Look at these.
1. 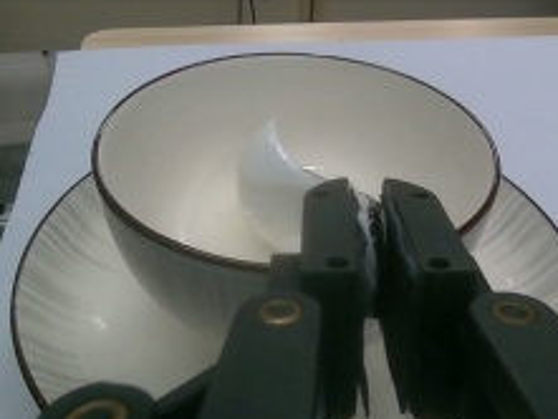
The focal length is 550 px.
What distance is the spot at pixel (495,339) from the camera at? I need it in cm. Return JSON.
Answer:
{"value_cm": 6.5}
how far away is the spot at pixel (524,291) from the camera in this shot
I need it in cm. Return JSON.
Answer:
{"value_cm": 18.5}
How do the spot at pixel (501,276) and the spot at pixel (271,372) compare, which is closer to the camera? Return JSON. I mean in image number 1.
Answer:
{"value": "spot at pixel (271,372)"}
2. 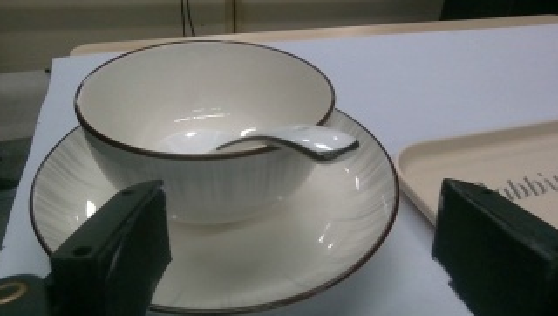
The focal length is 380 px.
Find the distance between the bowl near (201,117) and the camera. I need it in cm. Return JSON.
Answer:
{"value_cm": 22.0}
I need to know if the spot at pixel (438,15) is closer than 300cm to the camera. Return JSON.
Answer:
{"value": true}
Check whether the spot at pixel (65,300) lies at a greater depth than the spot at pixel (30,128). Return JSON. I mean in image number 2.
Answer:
{"value": false}
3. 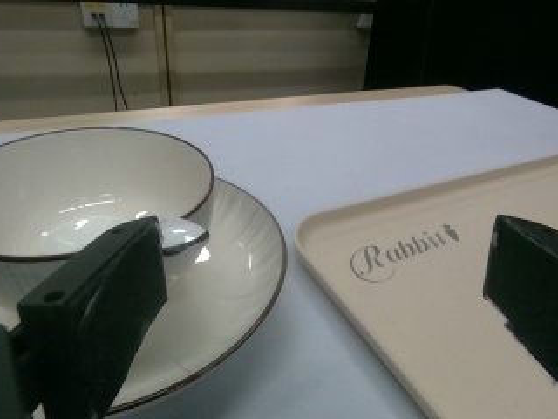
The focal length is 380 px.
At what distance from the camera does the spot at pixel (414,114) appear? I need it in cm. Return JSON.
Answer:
{"value_cm": 51.3}
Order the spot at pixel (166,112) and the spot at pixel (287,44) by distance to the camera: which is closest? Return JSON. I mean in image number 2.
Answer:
{"value": "spot at pixel (166,112)"}
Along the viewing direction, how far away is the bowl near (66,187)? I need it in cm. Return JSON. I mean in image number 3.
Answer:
{"value_cm": 21.1}
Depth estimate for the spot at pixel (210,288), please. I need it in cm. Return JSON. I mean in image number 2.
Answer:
{"value_cm": 16.5}
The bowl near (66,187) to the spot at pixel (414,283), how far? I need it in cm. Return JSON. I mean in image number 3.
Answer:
{"value_cm": 21.1}
